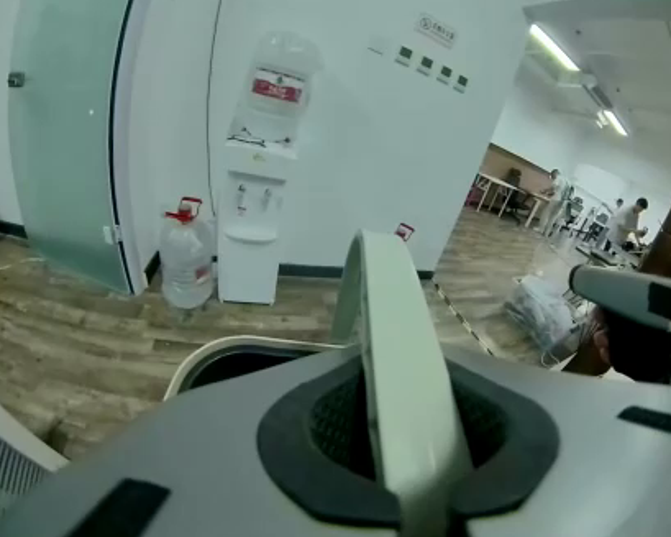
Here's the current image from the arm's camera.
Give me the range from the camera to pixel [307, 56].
72 cm

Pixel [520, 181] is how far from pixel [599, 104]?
194 cm

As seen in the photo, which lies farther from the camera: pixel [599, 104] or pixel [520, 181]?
Pixel [520, 181]

